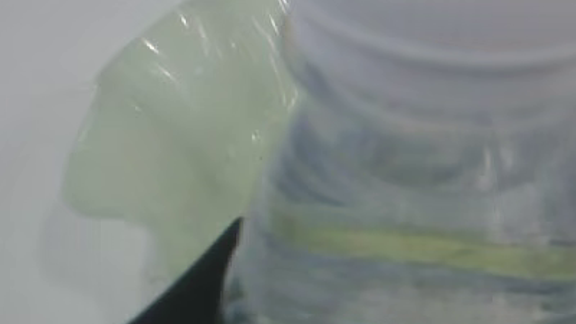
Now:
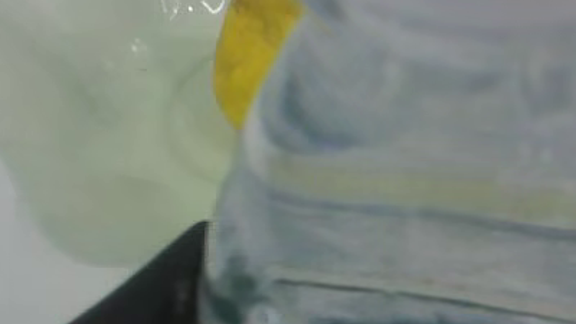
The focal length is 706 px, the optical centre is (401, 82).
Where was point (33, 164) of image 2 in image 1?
[167, 241]
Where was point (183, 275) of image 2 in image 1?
on the gripper
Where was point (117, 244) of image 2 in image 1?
out of view
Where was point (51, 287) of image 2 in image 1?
out of view
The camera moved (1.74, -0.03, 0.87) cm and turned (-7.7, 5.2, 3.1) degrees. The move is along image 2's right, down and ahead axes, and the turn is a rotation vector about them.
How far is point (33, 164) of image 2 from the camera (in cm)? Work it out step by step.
In image 1: (167, 241)
Lens distortion: small
Corrected for the turn = (167, 241) rotated by (7.7, -5.2, -3.1) degrees = (106, 162)
Shift in x = 106 - 33 = 73 px
Pixels from centre = 106 - 401 = -295 px
Depth = (focal length * move right - pixels from centre * move ahead) / shift = (706 * 1.74 - (-295) * 0.87) / 73 = (1228.44 - (-256.65)) / 73 = 1485.09 / 73 = 20.3 cm
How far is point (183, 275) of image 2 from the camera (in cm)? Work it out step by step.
In image 1: it moves with the camera, so can't triangulate
Depth by eye ≈ 9.8 cm
